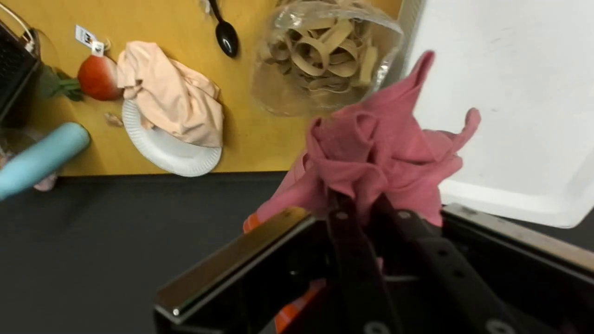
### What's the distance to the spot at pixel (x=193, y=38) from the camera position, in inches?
Approx. 23.6 inches.

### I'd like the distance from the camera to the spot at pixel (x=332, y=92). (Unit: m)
Approx. 0.415 meters.

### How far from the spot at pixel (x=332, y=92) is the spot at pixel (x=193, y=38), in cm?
Approx. 32.1 centimeters.

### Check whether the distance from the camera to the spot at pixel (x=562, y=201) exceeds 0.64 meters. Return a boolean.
False

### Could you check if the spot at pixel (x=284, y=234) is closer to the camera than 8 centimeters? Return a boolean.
False

